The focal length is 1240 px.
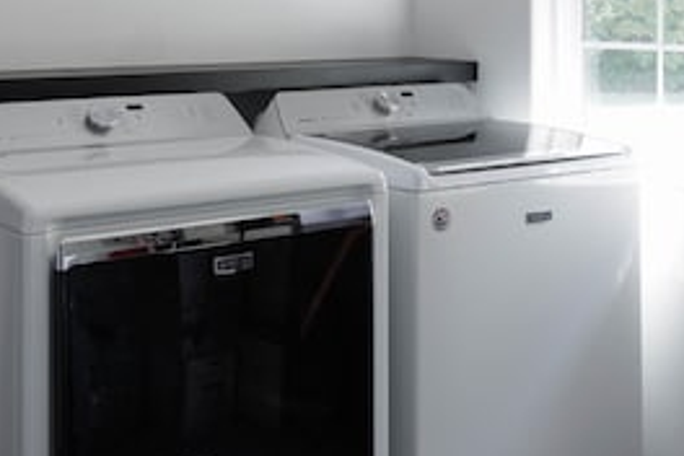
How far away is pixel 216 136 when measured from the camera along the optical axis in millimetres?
2800

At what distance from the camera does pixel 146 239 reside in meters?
2.17

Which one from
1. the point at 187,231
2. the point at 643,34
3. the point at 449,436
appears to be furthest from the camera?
the point at 643,34

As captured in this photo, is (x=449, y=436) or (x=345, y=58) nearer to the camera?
(x=449, y=436)

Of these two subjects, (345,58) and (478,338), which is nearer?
(478,338)

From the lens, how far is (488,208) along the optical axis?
263cm

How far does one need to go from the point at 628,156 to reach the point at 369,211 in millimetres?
760

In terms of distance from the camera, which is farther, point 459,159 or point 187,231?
point 459,159

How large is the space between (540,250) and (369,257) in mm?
452

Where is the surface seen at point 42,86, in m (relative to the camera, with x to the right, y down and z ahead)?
(-0.63, -0.30, 2.63)

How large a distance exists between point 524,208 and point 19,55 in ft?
4.17

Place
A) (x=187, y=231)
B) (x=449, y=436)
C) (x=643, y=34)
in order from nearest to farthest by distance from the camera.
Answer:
(x=187, y=231)
(x=449, y=436)
(x=643, y=34)

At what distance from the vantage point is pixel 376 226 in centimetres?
248

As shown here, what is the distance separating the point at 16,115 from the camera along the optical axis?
8.44 feet

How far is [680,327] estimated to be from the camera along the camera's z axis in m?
2.99

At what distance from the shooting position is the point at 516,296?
2.69 meters

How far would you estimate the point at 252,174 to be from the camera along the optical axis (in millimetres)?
2365

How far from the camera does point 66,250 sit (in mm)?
2093

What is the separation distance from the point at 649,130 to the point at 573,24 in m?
0.39

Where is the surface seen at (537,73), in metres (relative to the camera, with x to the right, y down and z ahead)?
(0.53, -0.41, 3.29)

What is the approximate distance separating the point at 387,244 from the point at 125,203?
0.61 meters

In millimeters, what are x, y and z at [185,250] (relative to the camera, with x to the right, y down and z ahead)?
(-279, 38, 2224)

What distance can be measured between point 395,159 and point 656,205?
771 mm
